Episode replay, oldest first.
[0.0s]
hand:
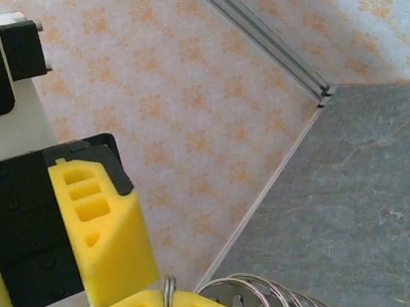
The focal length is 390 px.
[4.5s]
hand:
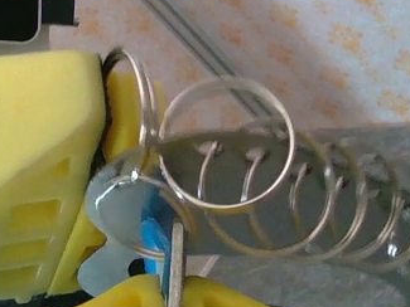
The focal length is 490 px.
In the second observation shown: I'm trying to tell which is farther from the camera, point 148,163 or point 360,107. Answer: point 360,107
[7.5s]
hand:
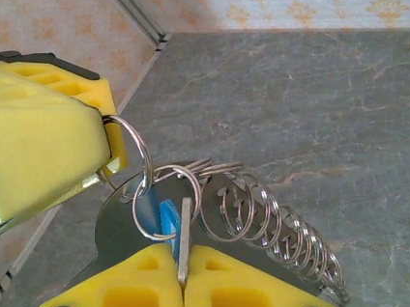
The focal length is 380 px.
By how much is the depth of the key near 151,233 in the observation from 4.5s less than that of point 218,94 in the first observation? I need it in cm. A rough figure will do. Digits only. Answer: 74
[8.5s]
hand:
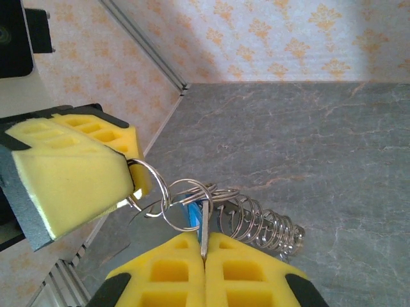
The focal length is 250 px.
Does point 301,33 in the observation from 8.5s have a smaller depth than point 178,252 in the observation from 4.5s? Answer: no
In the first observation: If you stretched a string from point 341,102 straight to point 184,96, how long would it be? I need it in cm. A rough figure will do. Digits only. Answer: 31
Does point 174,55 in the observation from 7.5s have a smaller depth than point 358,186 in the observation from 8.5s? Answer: no
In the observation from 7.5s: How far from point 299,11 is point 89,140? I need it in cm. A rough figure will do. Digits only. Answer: 63
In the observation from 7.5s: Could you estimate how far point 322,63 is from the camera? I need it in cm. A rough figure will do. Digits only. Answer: 61
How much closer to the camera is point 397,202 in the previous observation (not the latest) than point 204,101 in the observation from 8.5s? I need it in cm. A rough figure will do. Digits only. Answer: 35
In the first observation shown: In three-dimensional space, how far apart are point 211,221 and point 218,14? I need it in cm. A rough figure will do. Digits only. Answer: 44
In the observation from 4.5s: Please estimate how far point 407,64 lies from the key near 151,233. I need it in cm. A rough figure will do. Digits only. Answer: 60
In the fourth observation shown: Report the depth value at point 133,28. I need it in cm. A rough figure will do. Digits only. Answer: 79
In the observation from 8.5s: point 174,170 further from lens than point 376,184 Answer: yes
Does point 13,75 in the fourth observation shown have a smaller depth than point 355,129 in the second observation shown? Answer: yes
